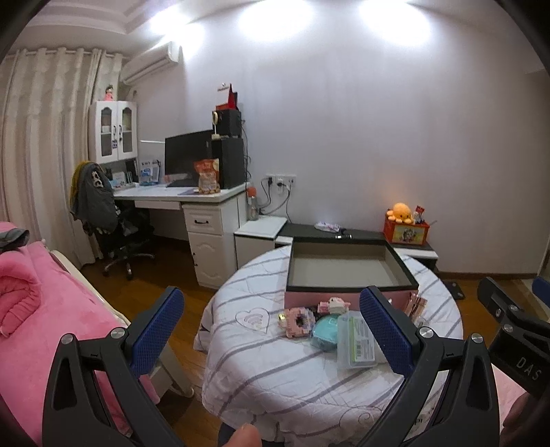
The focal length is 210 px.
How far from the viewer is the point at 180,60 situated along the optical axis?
1.519 metres

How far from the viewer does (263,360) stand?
0.282 m

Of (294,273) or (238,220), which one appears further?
(238,220)

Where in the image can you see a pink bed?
[41, 309]

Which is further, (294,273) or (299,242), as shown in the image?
(299,242)

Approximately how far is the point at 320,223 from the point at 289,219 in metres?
0.262

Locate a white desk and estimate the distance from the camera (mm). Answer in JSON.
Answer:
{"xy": [193, 203], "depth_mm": 1330}

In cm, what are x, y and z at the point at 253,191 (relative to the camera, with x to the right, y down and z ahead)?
(-12.7, -27.4, 163.3)

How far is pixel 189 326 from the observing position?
3.821 feet

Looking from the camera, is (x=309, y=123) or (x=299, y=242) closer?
(x=299, y=242)

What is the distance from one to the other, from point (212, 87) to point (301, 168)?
1093 millimetres

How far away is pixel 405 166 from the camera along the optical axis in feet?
4.358

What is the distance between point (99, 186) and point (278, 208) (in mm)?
1487

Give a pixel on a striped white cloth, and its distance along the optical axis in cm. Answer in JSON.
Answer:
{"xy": [275, 371], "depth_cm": 26.1}

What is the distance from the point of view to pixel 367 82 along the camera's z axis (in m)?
1.198

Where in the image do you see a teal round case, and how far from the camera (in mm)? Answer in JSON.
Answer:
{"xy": [325, 331], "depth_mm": 304}

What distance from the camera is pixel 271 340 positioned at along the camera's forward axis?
320 mm

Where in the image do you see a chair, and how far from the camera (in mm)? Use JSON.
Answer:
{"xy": [113, 227], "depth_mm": 1333}

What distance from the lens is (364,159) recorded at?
141.7 cm

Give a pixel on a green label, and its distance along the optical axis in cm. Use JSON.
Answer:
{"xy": [358, 338], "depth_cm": 25.3}

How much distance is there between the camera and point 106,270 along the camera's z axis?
5.161 ft

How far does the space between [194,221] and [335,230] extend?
1013mm

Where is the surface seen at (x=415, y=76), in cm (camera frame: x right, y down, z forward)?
(113.3, -117.3, 103.9)
